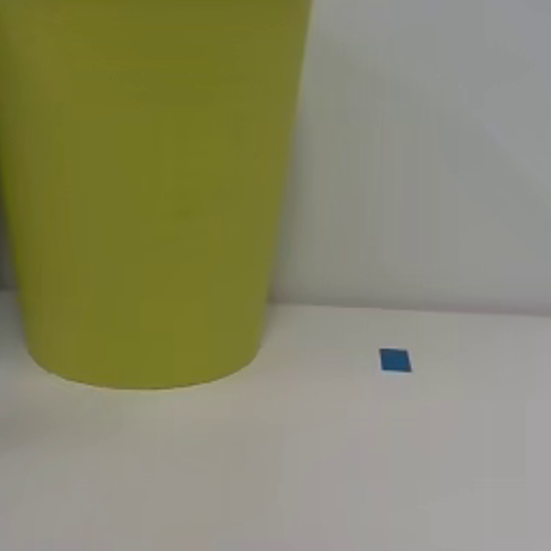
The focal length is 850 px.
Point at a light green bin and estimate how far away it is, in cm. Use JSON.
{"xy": [140, 158], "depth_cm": 44.5}
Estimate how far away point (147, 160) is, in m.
0.446
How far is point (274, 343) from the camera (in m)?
0.586
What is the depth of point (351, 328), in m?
0.614
